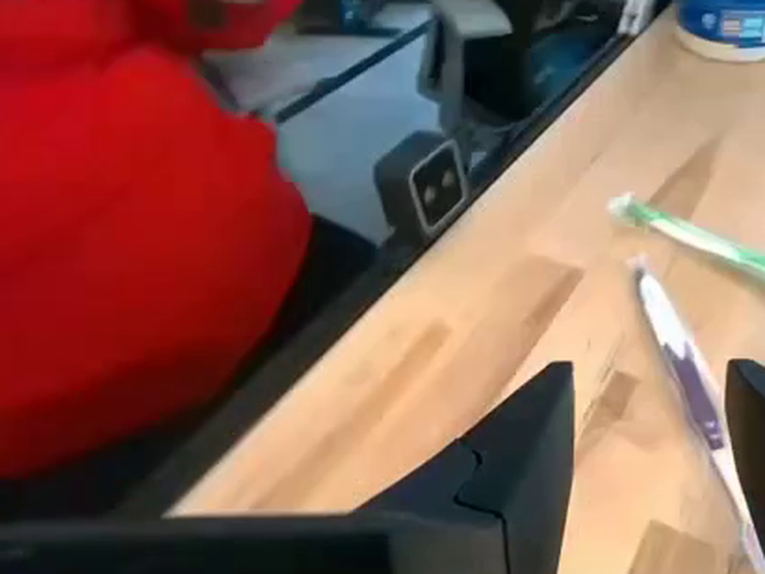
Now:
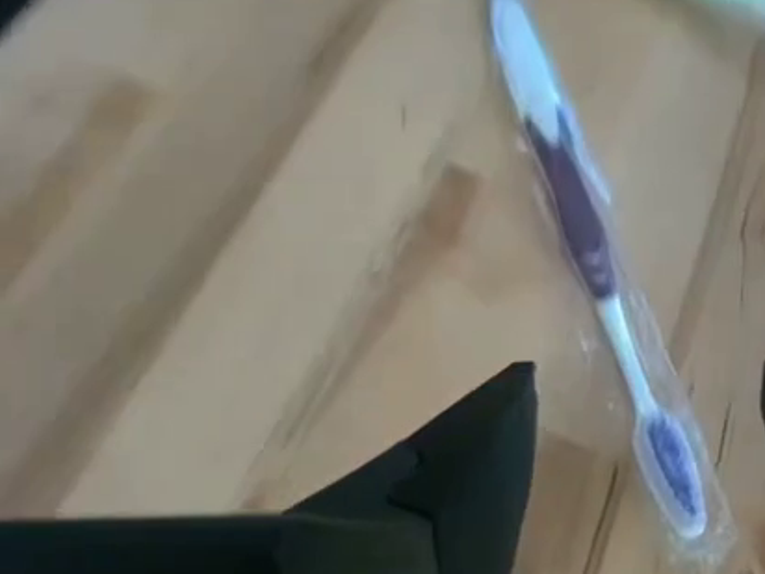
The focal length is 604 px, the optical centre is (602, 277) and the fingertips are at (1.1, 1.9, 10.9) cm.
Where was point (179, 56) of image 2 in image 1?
[464, 311]
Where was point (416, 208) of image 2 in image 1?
[597, 396]
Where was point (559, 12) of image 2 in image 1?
[681, 287]
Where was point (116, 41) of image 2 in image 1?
[432, 303]
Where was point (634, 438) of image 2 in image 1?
[742, 537]
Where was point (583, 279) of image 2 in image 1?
[704, 437]
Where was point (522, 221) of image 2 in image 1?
[664, 404]
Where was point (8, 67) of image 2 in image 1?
[376, 317]
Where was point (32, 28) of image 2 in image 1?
[389, 298]
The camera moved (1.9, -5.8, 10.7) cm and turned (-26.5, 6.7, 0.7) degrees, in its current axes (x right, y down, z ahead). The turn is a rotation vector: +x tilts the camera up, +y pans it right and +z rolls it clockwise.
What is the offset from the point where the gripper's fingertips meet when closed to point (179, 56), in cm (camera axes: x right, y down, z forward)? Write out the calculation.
Same point in image 1: (464, 311)
Lens distortion: small
Corrected for the turn = (464, 311) rotated by (26.5, -6.7, -0.7) degrees = (369, 15)
Parallax in x = 369 - 179 = 190 px
Pixels from centre = 369 - 602 = -233 px
Depth = (focal length · move right - pixels from centre · move ahead) / parallax = (604 · 1.9 - (-233) · 10.7) / 190 = (1147.6 - (-2493.1)) / 190 = 3640.7 / 190 = 19.2 cm
Right of the camera ≈ -13.7 cm
Down from the camera ≈ -7.1 cm
From the fingertips = (right, down, depth) - fingertips = (-13.7, -7.1, 19.2) - (1.1, 1.9, 10.9) = (-14.8, -9.0, 8.3) cm
Between the fingers? no
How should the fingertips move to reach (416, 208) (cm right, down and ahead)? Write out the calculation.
Same point in image 1: (597, 396)
Lens distortion: small
Corrected for the turn = (597, 396) rotated by (26.5, -6.7, -0.7) degrees = (524, 111)
Parallax in x = 524 - 416 = 108 px
Pixels from centre = 524 - 602 = -78 px
Depth = (focal length · move right - pixels from centre · move ahead) / parallax = (604 · 1.9 - (-78) · 10.7) / 108 = (1147.6 - (-834.6)) / 108 = 1982.2 / 108 = 18.4 cm
Right of the camera = (x - centre x) · depth / focal length = (416 - 602) · 18.4 / 604 = -5.7 cm
Down from the camera = (y - centre y) · depth / focal length = (208 - 277) · 18.4 / 604 = -2.1 cm
From the fingertips = (right, down, depth) - fingertips = (-5.7, -2.1, 18.4) - (1.1, 1.9, 10.9) = (-6.8, -4.0, 7.5) cm
Between the fingers? no
